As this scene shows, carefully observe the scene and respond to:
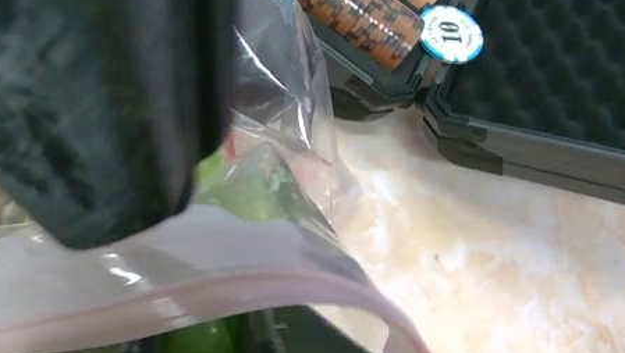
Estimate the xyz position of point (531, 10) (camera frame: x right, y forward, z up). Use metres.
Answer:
(0.135, 0.401, 0.105)

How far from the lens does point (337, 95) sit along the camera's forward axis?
0.35m

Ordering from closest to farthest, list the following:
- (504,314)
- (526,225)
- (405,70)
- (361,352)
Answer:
(361,352), (405,70), (504,314), (526,225)

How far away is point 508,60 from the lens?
38.0cm

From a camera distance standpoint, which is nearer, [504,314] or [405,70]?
[405,70]

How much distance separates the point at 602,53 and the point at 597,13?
0.112ft

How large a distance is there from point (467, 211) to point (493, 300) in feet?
0.19

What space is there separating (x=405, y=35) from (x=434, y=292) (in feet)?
0.51

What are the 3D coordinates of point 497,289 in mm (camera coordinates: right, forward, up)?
(116, 404, -72)

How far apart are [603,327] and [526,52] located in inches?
7.77

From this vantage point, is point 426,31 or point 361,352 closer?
point 361,352

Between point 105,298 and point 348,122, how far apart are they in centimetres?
29.8

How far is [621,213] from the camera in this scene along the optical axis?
47.9 cm

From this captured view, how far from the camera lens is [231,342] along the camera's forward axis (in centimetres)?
11.6

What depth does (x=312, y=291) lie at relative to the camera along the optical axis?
0.11m

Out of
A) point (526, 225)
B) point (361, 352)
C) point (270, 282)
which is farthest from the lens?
point (526, 225)

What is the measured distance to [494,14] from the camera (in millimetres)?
400

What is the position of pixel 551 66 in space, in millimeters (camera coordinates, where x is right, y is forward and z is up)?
(138, 375, 65)

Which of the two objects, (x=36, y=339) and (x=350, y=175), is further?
(x=350, y=175)

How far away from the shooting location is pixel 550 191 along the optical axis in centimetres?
45.2

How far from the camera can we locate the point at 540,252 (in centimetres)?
43.1

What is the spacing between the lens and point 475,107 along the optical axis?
14.21 inches

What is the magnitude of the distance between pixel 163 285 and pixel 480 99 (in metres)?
0.29
